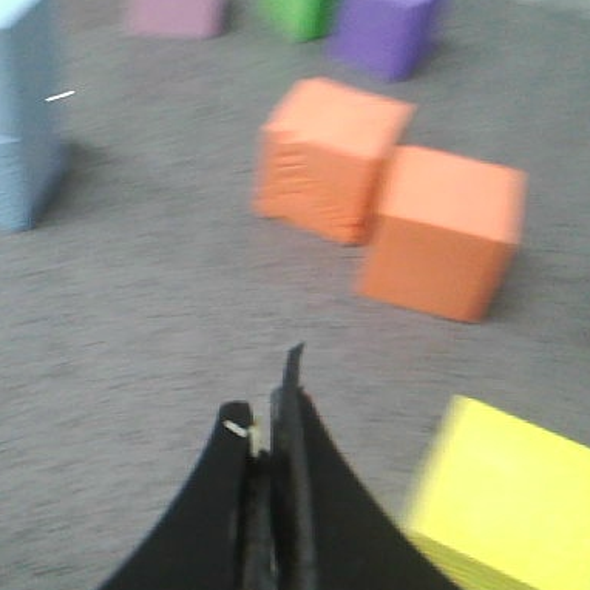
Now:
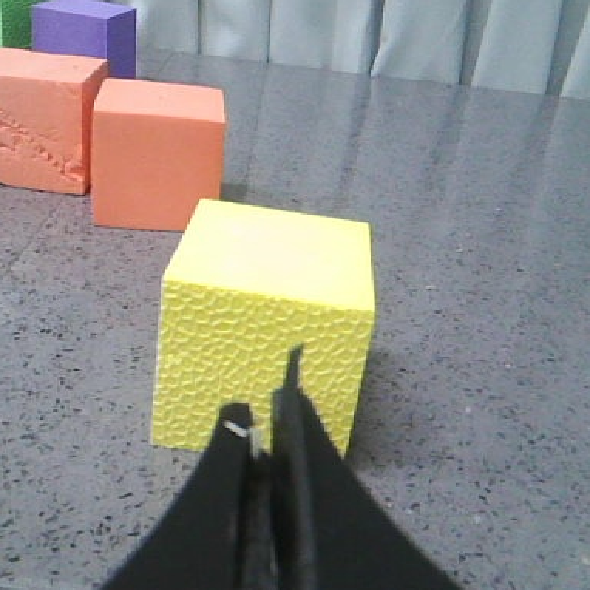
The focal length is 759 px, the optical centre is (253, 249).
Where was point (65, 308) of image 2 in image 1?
[320, 412]
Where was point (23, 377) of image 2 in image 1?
hidden
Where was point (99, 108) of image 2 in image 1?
[385, 210]
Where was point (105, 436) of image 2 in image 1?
hidden
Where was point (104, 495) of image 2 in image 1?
out of view
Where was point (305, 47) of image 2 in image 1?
out of view
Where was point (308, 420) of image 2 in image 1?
on the gripper
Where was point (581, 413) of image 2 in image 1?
out of view
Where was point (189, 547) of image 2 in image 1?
on the gripper
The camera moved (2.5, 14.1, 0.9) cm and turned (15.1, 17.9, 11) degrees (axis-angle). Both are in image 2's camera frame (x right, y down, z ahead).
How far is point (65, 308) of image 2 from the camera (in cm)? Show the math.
Same point in image 1: (320, 412)
Lens distortion: small
Corrected for the turn = (320, 412) rotated by (-15.1, -17.9, -11) degrees = (130, 650)
Parallax in y = 650 - 308 = 342 px
Pixels from centre = 650 - 249 = 401 px
Depth = (focal length × move down - pixels from centre × move ahead) / parallax = (759 × 14.1 - 401 × 0.9) / 342 = (10701.9 - 360.9) / 342 = 10341 / 342 = 30.2 cm
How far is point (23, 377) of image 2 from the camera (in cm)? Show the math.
Same point in image 1: hidden, so can't triangulate
Depth by eye ≈ 26.1 cm
